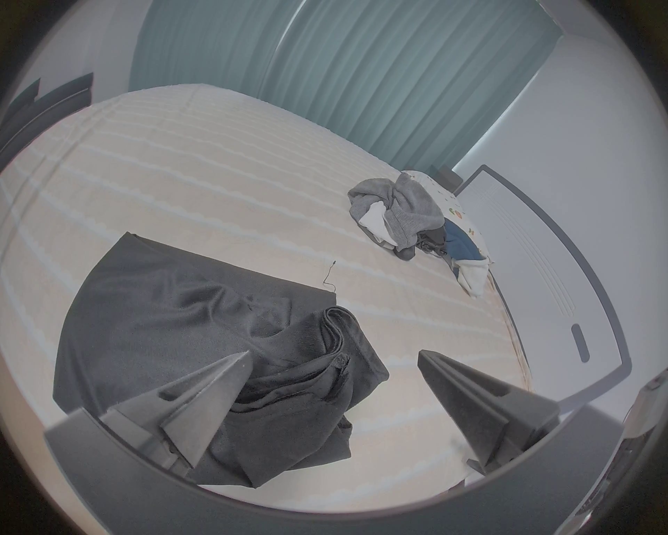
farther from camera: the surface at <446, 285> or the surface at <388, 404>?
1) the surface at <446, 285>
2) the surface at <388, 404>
1) the surface at <446, 285>
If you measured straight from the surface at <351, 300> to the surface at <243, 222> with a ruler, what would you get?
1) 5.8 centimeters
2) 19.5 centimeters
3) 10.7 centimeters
2) 19.5 centimeters
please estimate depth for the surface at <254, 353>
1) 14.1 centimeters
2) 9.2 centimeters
1) 14.1 centimeters
